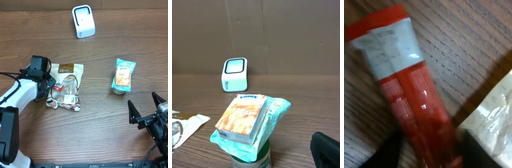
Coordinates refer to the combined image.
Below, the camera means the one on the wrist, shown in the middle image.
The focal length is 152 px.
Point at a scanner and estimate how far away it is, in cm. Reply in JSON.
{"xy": [234, 74], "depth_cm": 53.1}
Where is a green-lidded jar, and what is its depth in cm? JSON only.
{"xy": [265, 153], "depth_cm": 22.0}
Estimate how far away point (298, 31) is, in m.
0.532
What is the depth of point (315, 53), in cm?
54.5
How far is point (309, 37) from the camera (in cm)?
52.7
